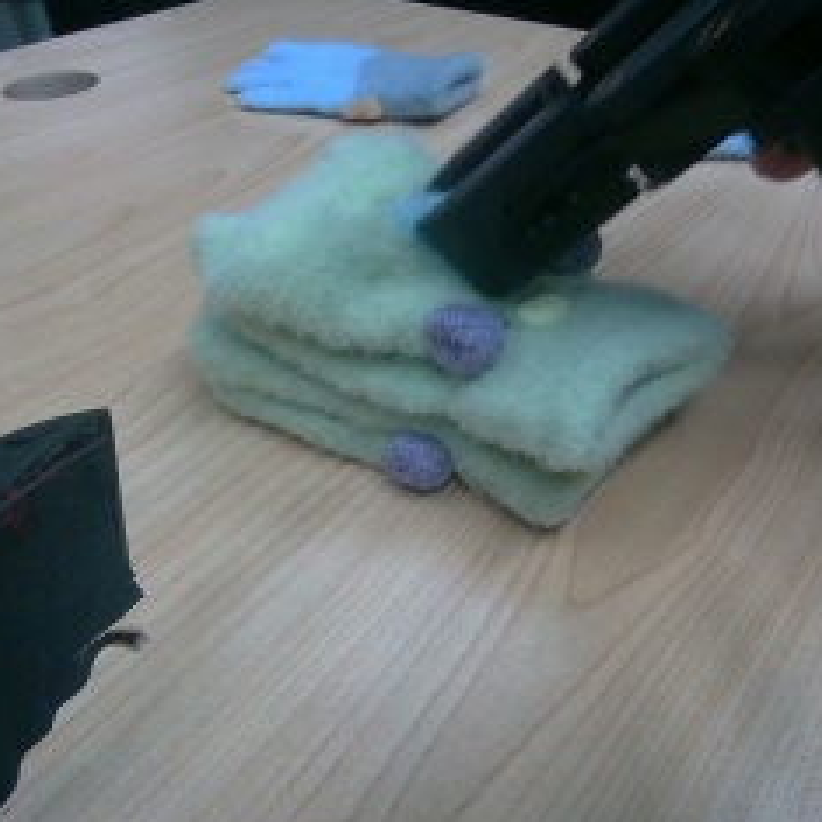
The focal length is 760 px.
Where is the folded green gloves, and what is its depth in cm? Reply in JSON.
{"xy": [452, 355], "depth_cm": 15.2}
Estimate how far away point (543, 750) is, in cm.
12.8
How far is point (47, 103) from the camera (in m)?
0.39
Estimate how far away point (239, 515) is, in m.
0.17
